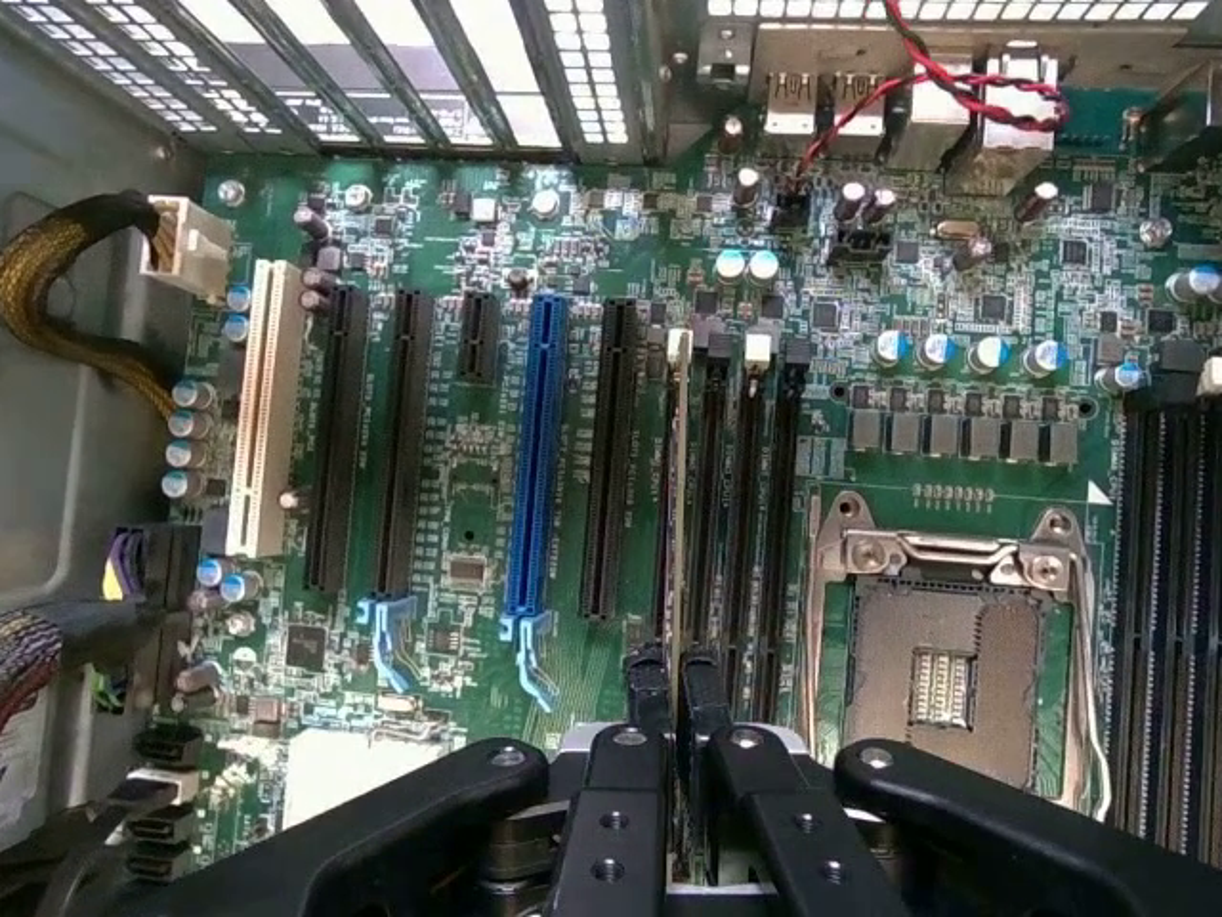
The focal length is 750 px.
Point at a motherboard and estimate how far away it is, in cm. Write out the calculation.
Location: (520, 425)
Endpoints: (174, 505), (1125, 452)
Size in the image = √((1125 − 174)² + (505 − 452)²) = 952 px
True size ≈ 27.6 cm
Depth = focal length × true size ÷ size in the image = 750 × 27.6 ÷ 952 = 21.7 cm
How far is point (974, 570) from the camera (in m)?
0.203
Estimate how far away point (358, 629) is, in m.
0.223
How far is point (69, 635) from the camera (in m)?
0.157
